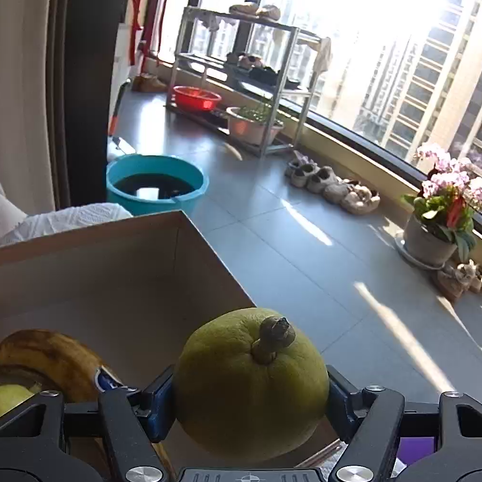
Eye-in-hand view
Q1. Camera distance of the open box near 66,261? Report lengths in centimetres. No need to be exact.
A1. 23

Q2. How wide does the big green pomelo near 250,390 measure? Report lengths in centimetres. No need to be exact.
A2. 5

